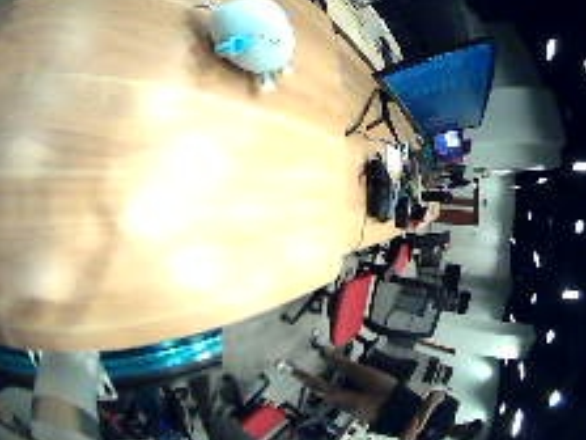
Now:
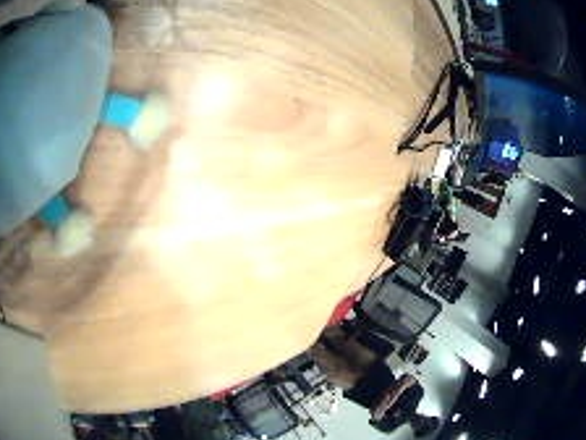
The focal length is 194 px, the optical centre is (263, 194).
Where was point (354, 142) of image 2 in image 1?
[321, 108]
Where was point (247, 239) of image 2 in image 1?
[292, 130]
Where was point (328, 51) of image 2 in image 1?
[305, 76]
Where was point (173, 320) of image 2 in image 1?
[266, 162]
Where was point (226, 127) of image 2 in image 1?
[284, 90]
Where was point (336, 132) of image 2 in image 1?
[313, 102]
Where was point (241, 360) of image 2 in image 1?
[294, 243]
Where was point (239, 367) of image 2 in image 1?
[292, 258]
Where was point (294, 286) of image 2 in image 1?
[313, 173]
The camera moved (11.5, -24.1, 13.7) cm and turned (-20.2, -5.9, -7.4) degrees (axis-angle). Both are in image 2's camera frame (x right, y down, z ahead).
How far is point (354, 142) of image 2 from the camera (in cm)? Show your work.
Match in image 1: (321, 108)
Lens distortion: too large to triangulate
Estimated depth ≈ 15.1 cm
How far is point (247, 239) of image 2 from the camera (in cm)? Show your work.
Match in image 1: (292, 130)
Lens distortion: small
With the camera's turn undone = (292, 130) rotated by (20.2, 5.9, 7.4) degrees = (337, 44)
Parallax in y = 44 - 239 = -195 px
Pixels from centre = 44 - 194 = -150 px
Depth = (focal length · move down - pixels from centre · move ahead) / parallax = (194 · (-24.1) - (-150) · 13.7) / (-195) = (-4675.4 - (-2055)) / (-195) = -2620.4 / (-195) = 13.4 cm
